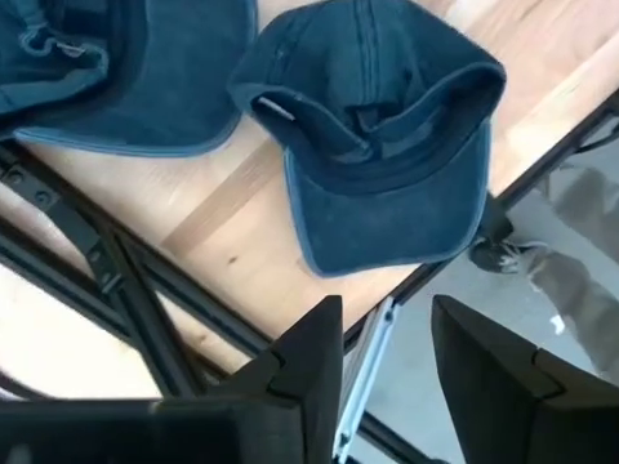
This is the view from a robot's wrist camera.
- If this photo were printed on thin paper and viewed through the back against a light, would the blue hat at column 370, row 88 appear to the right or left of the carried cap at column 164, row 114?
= left
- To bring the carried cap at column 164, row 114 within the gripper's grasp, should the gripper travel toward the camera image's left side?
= yes
